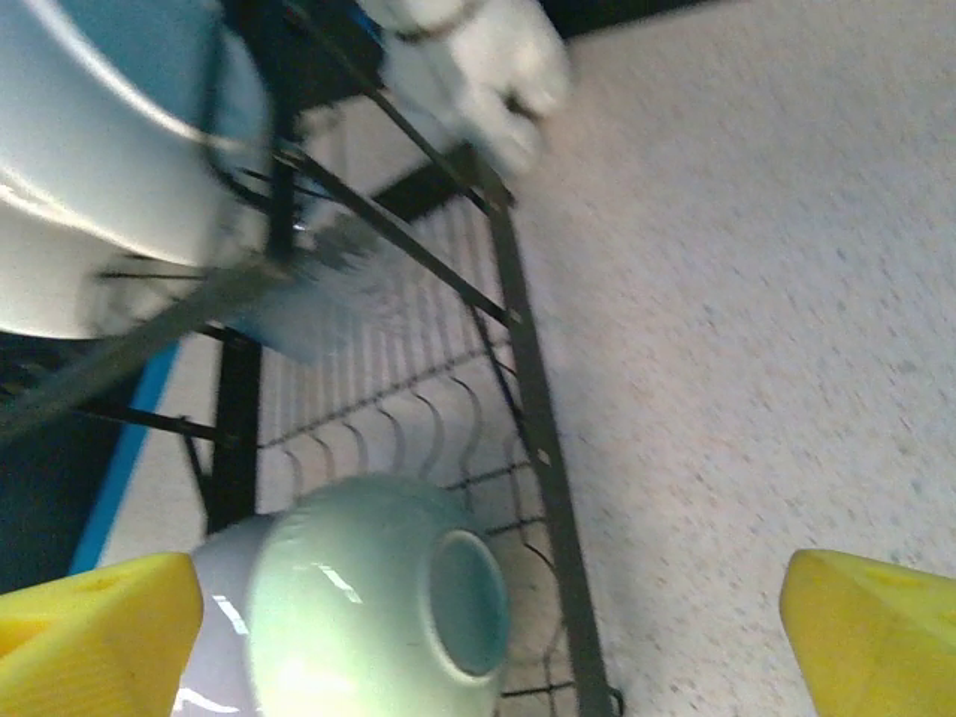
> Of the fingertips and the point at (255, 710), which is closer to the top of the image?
The fingertips.
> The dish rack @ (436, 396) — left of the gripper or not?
Yes.
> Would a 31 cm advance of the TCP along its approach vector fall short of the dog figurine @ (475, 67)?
Yes.
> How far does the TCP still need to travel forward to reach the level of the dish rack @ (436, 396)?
30.9 cm.
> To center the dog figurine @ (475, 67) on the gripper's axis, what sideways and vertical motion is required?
Left by 0.7 cm / up by 7.9 cm.
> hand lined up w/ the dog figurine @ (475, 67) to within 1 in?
No.
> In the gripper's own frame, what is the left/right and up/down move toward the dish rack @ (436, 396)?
Left by 3.5 cm / down by 14.0 cm.
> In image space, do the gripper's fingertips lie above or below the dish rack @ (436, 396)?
Below.
